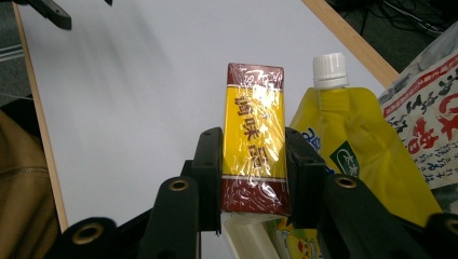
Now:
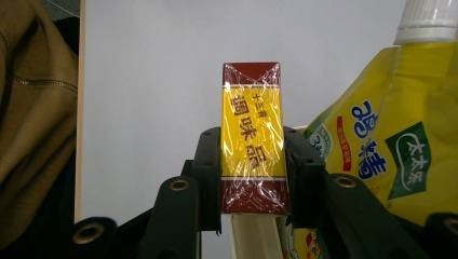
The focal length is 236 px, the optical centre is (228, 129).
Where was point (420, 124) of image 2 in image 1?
[346, 142]
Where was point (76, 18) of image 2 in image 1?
[24, 100]
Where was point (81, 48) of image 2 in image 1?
[44, 129]
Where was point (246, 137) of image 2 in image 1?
moved
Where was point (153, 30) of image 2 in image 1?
[113, 96]
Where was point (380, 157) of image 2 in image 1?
[330, 168]
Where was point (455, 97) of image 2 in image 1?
[359, 123]
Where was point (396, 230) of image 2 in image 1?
on the gripper
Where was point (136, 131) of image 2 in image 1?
[122, 194]
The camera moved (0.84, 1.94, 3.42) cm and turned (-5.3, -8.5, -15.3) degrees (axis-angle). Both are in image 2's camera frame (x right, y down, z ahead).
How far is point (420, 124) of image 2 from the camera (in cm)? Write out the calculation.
Same point in image 1: (346, 142)
Lens distortion: small
Corrected for the turn = (346, 142) rotated by (5.3, 8.5, 15.3) degrees = (387, 159)
Shift in y = 159 - 124 = 35 px
Pixels from centre = 159 - 129 = 30 px
Depth = (focal length · move down - pixels from centre · move ahead) / shift = (236 · 1.94 - 30 · 3.42) / 35 = (457.84 - 102.6) / 35 = 355.24 / 35 = 10.1 cm
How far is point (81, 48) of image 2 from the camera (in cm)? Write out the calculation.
Same point in image 1: (44, 129)
Lens distortion: small
Corrected for the turn = (44, 129) rotated by (5.3, 8.5, 15.3) degrees = (101, 68)
Shift in x = 101 - 81 = 20 px
Pixels from centre = 101 - 228 = -127 px
Depth = (focal length · move right - pixels from centre · move ahead) / shift = (236 · 0.84 - (-127) · 3.42) / 20 = (198.24 - (-434.34)) / 20 = 632.58 / 20 = 31.6 cm
